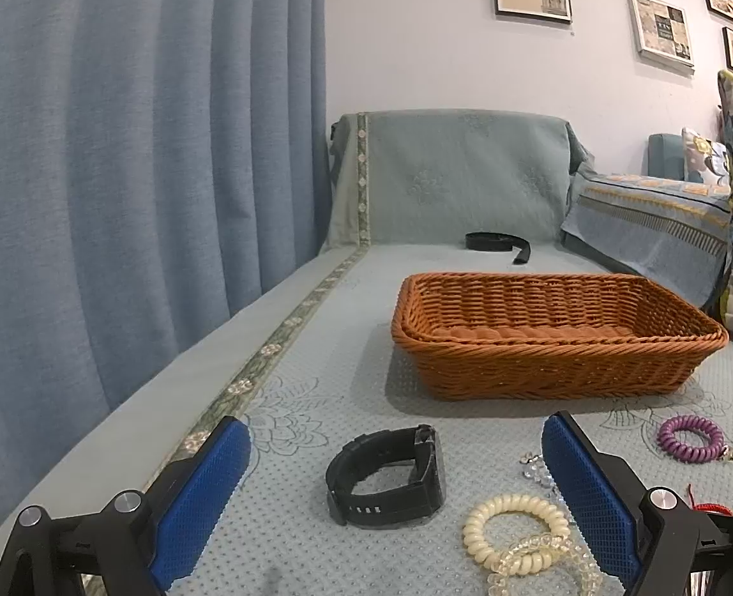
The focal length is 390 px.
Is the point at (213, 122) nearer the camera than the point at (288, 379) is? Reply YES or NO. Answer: NO.
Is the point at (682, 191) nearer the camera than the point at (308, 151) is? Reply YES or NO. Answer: YES.
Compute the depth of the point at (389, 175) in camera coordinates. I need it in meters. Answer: About 1.192 metres.
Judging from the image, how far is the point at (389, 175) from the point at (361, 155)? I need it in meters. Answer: About 0.115 metres.
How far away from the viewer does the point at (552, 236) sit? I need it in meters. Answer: About 1.109 metres.
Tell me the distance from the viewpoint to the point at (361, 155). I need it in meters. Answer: About 1.205 metres.
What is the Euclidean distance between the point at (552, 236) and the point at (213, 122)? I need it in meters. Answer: About 0.987 metres.
